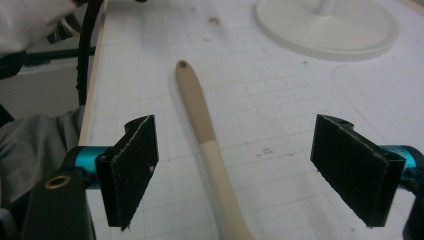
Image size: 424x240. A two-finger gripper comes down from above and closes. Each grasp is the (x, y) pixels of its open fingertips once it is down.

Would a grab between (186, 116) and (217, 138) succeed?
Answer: No

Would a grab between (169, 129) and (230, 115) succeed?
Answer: Yes

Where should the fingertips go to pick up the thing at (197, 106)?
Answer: [[175, 116], [217, 105]]

